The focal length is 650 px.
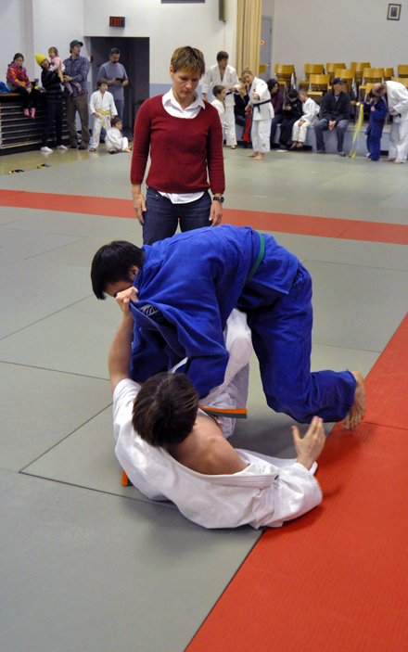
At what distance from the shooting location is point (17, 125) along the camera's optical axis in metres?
13.1

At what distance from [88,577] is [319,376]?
1.30m

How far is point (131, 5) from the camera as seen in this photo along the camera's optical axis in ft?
51.8

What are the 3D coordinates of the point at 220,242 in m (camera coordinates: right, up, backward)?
(0.06, 0.31, -2.42)

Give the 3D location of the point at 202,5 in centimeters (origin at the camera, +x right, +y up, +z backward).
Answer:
(-3, 748, -1522)

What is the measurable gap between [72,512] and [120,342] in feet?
2.21

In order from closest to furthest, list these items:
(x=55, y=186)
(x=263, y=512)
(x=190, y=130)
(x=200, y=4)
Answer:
1. (x=263, y=512)
2. (x=190, y=130)
3. (x=55, y=186)
4. (x=200, y=4)

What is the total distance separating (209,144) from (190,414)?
2.32m

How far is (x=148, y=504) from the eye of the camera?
2.43m

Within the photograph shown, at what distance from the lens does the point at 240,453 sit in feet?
8.28

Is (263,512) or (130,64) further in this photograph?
(130,64)

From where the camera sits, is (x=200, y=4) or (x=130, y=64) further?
(x=130, y=64)

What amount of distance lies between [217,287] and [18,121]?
1203cm

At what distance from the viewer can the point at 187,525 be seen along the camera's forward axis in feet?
7.59

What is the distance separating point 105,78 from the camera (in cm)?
1430

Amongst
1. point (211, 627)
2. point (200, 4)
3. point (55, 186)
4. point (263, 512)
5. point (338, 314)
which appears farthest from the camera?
point (200, 4)

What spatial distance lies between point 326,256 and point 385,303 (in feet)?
4.48

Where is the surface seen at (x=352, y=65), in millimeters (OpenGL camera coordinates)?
(3832, 6709, -16797)

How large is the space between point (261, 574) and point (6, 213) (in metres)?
6.25

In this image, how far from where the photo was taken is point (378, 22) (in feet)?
55.6

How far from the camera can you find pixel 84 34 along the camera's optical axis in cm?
1630

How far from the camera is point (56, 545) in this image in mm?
2189

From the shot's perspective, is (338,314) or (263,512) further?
(338,314)
